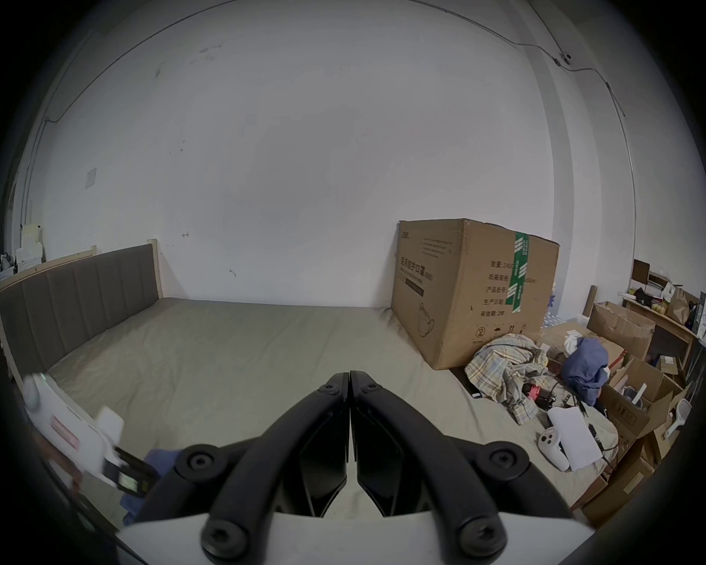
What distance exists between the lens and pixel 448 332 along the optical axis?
621mm

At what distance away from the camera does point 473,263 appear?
0.56 metres

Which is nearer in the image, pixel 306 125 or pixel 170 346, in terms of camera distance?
pixel 170 346

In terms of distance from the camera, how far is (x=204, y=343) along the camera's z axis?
665mm

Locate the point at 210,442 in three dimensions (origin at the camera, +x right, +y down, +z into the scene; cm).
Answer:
(-30.7, 34.4, 30.1)

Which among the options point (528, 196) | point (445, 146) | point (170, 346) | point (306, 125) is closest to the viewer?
point (170, 346)

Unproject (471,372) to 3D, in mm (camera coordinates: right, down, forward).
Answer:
(371, 282, 562)

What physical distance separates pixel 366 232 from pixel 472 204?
2.276 feet

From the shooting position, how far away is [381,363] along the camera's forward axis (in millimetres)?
683

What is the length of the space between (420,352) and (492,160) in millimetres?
1286

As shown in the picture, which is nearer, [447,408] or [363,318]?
[447,408]

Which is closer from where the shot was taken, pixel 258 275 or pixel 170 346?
pixel 170 346

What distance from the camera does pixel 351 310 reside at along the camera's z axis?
1.15 m

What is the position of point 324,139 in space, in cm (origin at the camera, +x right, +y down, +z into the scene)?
(-15.3, -76.6, 97.1)

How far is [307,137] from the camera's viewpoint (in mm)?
957

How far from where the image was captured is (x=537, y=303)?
2.085 ft

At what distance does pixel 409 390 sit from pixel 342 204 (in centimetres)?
91.9

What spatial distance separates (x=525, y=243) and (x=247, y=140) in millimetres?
1399

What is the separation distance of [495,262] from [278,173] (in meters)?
1.08

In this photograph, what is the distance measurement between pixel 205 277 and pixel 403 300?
44.91 inches

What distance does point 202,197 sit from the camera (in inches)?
37.99

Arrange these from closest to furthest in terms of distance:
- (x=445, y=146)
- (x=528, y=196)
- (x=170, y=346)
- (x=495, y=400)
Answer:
(x=495, y=400), (x=170, y=346), (x=445, y=146), (x=528, y=196)

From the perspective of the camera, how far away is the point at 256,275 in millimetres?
1116
